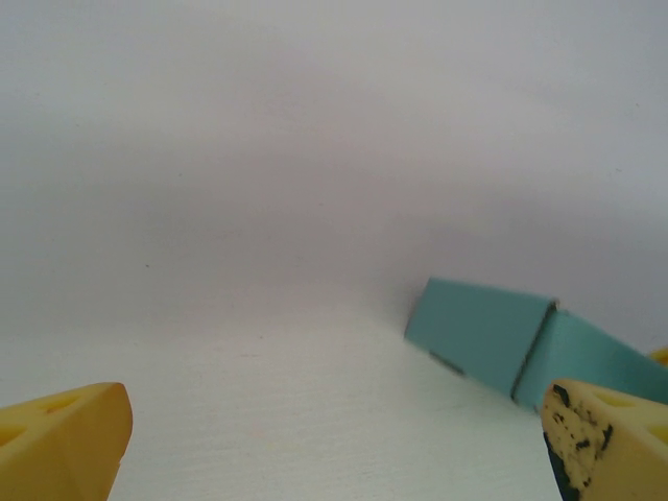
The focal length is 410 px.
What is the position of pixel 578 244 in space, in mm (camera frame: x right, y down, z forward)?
(195, -5, 319)

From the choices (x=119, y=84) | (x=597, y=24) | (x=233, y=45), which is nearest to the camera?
(x=119, y=84)

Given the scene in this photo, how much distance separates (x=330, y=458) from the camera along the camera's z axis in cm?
21.0

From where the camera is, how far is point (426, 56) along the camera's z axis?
31.0 cm

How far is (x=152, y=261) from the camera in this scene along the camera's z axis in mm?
203

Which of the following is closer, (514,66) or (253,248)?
(253,248)

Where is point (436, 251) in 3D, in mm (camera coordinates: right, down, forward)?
(69, 0, 267)

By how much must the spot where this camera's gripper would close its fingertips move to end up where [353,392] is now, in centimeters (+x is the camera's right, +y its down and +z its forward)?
(1.1, 4.3, 13.0)

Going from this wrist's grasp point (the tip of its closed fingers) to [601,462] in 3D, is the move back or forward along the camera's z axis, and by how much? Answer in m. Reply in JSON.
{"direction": "back", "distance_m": 0.018}

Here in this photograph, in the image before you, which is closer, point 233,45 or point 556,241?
point 233,45

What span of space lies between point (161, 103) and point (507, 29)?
30.5 cm

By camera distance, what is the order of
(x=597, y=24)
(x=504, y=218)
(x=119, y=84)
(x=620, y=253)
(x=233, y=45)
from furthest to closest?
(x=597, y=24) > (x=620, y=253) > (x=504, y=218) > (x=233, y=45) > (x=119, y=84)

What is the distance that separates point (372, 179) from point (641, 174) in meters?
0.286

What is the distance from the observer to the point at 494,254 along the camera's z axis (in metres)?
0.285

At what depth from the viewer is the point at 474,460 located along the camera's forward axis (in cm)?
23.9

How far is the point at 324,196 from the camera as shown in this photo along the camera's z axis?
24.7 centimetres

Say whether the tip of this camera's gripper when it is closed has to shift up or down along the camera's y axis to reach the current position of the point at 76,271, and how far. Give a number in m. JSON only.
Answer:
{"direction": "up", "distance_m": 0.025}

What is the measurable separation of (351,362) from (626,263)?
0.263 m

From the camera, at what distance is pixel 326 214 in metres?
0.244

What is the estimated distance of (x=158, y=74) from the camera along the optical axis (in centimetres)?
22.8

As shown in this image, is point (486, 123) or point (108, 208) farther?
point (486, 123)

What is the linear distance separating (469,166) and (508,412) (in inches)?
6.65

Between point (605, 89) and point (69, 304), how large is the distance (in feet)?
1.545

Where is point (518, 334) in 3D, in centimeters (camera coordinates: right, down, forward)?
(7.8, 3.5, 16.9)

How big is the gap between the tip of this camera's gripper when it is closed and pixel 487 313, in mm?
119

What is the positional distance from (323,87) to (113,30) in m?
0.124

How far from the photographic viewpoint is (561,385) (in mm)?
88
